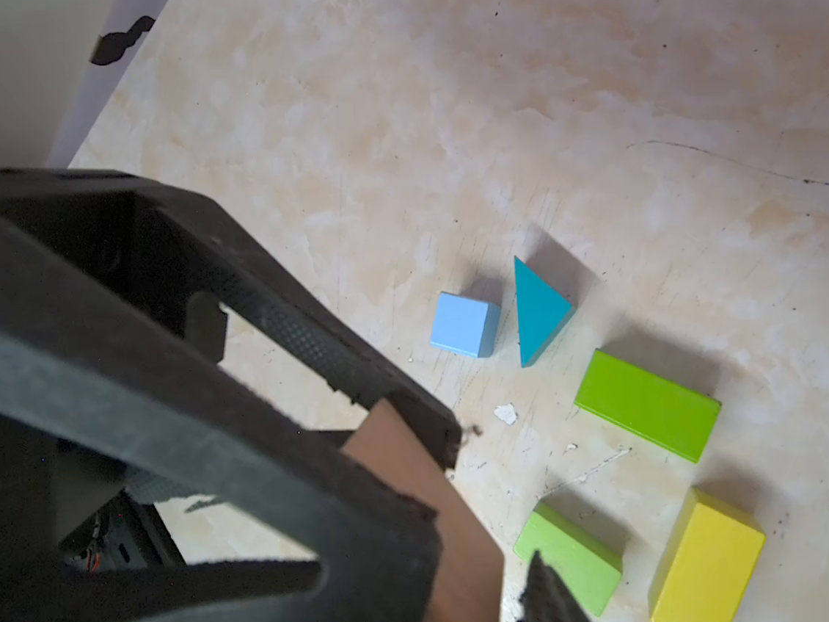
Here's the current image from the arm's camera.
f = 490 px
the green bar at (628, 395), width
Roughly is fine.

approximately 28mm

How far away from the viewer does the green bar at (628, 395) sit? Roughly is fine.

approximately 243mm

